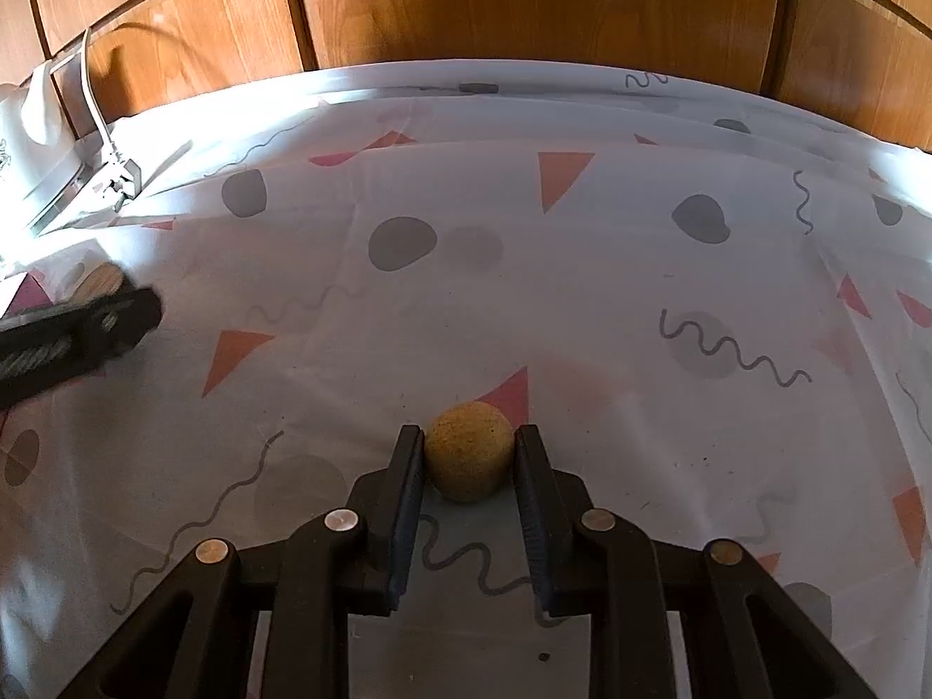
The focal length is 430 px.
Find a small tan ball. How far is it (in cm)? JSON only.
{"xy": [467, 449], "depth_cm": 10.8}
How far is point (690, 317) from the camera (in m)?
0.15
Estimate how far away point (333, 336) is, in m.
0.15
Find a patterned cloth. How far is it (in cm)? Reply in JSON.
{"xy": [751, 316], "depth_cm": 14.7}
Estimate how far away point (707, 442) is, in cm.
11.7
